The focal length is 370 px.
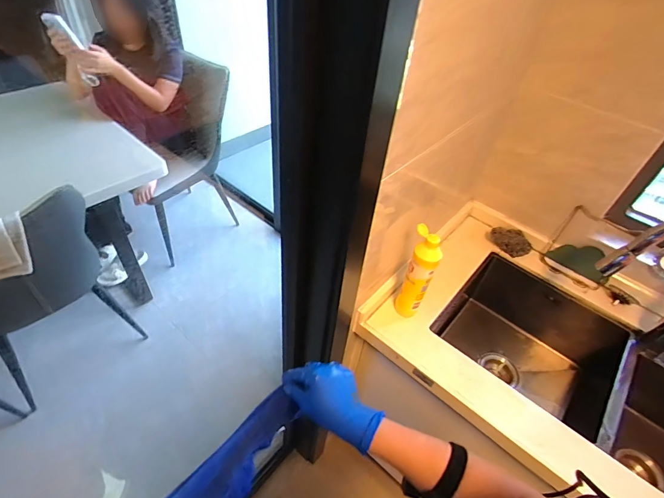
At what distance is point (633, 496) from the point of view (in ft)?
2.068

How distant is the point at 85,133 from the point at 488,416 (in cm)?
207.6

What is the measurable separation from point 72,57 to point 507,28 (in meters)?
1.430

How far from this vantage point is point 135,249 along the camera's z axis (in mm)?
1931

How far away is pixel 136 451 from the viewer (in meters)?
1.378

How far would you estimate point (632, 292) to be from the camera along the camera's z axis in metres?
0.944

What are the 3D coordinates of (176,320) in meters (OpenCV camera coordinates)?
(-0.704, 0.324, 1.678)

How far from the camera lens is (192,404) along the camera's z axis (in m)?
1.495

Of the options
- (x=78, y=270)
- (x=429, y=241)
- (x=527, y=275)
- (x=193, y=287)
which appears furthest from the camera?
(x=193, y=287)

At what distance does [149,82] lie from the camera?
1.636 m

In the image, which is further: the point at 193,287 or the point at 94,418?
the point at 193,287

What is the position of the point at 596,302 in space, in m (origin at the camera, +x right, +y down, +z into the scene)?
(0.687, 0.140, 0.959)

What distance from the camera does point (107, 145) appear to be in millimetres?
1887

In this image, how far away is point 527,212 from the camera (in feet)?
3.566

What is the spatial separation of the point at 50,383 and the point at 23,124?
1.164 meters

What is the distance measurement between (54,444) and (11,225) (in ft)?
2.949

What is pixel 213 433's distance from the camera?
4.732 ft

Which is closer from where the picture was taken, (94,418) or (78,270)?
(78,270)

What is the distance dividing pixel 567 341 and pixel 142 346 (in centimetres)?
158.7

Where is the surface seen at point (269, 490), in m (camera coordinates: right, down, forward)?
(-0.215, 0.837, 1.280)

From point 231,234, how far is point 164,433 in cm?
105.3

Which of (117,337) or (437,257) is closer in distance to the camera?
(437,257)

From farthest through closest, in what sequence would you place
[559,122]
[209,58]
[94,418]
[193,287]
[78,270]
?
[209,58] > [193,287] > [94,418] > [78,270] > [559,122]
